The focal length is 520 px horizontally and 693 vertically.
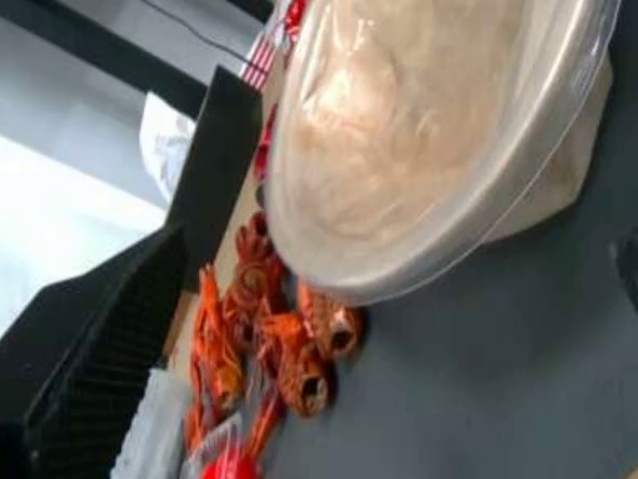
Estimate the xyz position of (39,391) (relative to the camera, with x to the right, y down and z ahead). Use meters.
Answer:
(-0.038, 0.016, 0.075)

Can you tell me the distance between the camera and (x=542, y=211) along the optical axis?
0.171m

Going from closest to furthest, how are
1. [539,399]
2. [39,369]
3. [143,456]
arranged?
[39,369] < [539,399] < [143,456]

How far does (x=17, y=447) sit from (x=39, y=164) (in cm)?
81.2

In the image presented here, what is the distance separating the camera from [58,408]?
2.99 inches

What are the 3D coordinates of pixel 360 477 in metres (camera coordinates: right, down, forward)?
(0.022, 0.087, 0.256)

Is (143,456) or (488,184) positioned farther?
(143,456)

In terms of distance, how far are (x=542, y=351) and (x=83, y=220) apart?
75.0 centimetres

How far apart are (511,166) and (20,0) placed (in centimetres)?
88.3

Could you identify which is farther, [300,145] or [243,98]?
[243,98]

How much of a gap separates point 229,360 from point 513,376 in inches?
12.42

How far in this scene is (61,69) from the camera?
912 millimetres

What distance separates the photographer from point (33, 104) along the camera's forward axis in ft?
2.741

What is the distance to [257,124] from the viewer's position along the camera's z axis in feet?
2.314

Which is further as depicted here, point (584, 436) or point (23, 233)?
point (23, 233)

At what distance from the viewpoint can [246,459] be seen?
365 millimetres

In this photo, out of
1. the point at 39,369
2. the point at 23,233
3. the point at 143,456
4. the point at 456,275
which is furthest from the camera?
the point at 23,233

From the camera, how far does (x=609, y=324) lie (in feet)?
0.484

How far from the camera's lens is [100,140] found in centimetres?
87.3

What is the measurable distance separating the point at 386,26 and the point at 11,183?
0.734 meters

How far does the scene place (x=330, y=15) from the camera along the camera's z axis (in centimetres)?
26.6

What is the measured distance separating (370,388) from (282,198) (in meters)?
0.087

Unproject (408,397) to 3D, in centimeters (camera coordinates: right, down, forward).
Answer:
(4.2, 5.4, 23.6)
